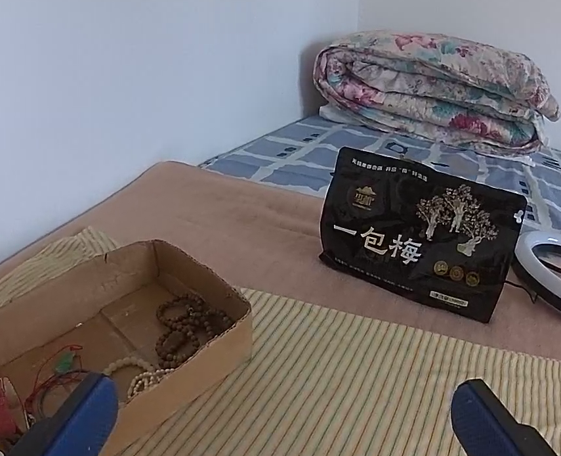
(1) What depth would a depth sensor at the camera report for pixel (311, 54)?
Solution: 125.2 centimeters
(2) how far pixel (438, 80) from pixel (516, 129)
Solution: 27.5 centimeters
(3) How much further from the camera does pixel (516, 129) appear to be than pixel (50, 440)?
Solution: 95.5 centimeters
(4) Could you estimate how far pixel (438, 80) is from the camera?
Solution: 106.9 centimeters
(5) How far from the camera would you say pixel (303, 272) is?
Solution: 50.4 centimeters
(6) what depth is pixel (317, 278) at
Solution: 49.6 centimeters
(7) Measure the straight-line distance from pixel (184, 69) to pixel (50, 440).
Solution: 80.0 centimeters
(8) For this image, determine the depth of pixel (184, 69).
Solution: 76.4 centimeters
